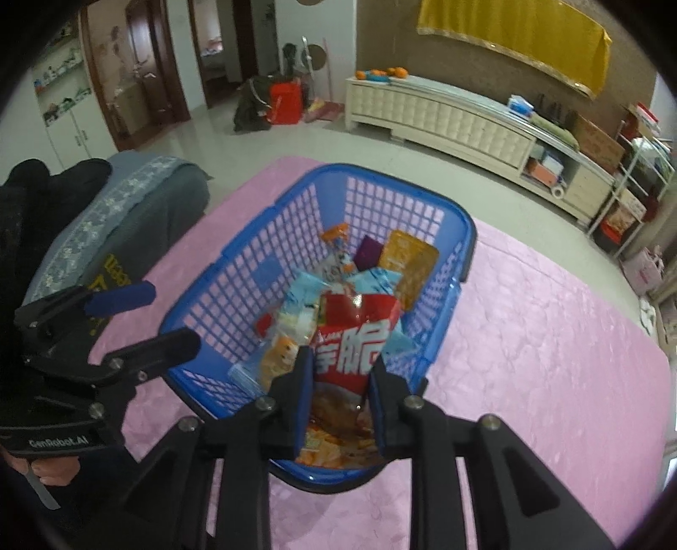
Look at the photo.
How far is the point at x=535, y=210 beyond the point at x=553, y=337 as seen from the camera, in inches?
Roughly 31.1 inches.
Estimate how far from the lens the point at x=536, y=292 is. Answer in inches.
I'd estimate 12.4 inches.
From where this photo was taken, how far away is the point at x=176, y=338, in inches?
About 4.3 inches.
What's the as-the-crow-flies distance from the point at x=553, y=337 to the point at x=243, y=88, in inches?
~77.4 inches
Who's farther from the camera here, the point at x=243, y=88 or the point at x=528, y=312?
the point at x=243, y=88
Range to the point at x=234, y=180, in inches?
Around 46.1 inches.
